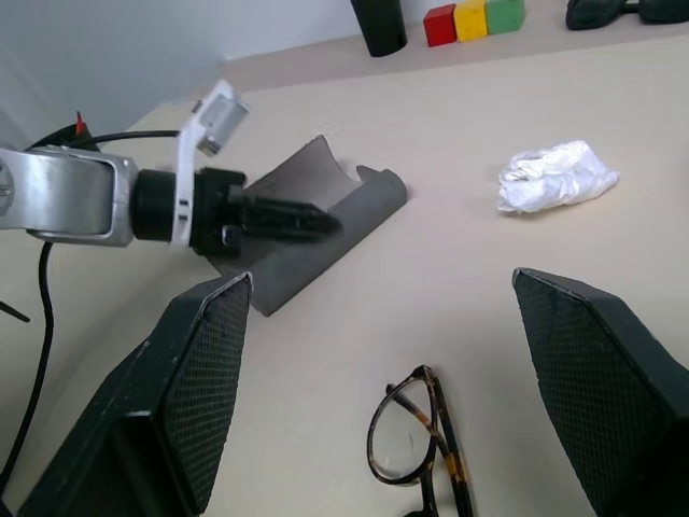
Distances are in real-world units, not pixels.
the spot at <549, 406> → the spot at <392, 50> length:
66 centimeters.
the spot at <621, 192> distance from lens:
29 centimeters.
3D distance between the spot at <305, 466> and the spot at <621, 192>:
27 centimeters.
